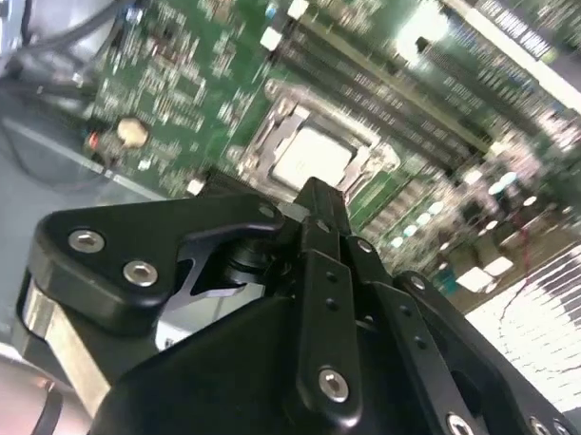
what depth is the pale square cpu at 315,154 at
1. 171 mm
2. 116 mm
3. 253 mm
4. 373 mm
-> 3
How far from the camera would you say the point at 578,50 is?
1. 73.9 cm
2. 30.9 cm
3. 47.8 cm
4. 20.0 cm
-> 4
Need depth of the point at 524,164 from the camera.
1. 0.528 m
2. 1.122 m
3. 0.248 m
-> 3
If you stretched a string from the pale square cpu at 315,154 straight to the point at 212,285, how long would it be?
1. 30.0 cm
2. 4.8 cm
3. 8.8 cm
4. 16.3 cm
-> 4
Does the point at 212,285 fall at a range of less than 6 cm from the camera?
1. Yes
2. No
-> 2
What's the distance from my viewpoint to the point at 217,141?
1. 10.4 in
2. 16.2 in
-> 1
